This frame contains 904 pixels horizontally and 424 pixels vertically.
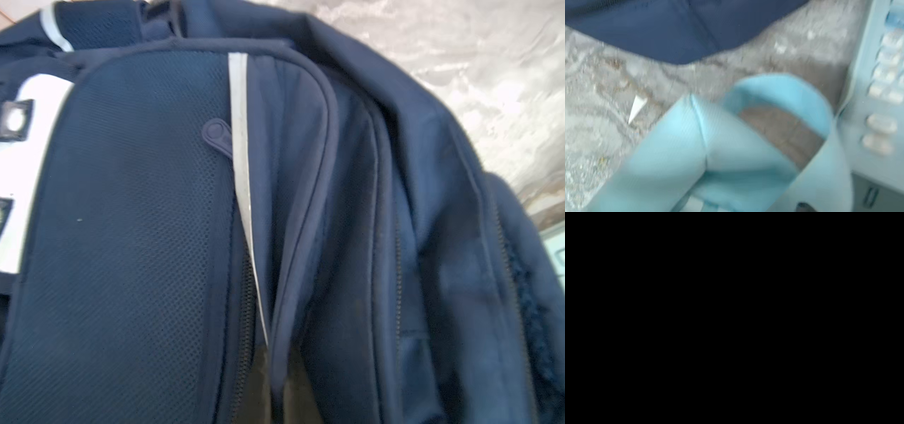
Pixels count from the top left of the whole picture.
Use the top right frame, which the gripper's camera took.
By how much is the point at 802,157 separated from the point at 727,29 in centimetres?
7.8

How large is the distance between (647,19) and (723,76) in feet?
0.22

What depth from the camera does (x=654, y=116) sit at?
0.636 feet

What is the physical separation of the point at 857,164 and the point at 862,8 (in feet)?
0.28

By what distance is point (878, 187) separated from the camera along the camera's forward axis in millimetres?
157

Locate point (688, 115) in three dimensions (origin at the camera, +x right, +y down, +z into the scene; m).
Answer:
(-0.019, 0.004, 0.112)

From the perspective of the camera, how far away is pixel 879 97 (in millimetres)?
163

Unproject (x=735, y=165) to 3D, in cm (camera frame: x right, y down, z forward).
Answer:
(-0.1, 2.2, 12.5)

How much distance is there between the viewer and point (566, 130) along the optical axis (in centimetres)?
20.2

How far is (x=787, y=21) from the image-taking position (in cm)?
19.2

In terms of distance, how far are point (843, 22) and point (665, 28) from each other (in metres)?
0.11

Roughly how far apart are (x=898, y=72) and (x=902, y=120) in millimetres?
22

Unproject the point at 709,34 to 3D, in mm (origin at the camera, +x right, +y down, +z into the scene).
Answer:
(-14, -37, 154)

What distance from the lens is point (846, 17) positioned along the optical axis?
0.19 meters

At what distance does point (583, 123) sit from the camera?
20.1 cm

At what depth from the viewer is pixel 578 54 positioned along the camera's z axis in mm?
213

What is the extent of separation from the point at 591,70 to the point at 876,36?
0.19m

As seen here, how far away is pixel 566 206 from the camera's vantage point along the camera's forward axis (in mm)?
191
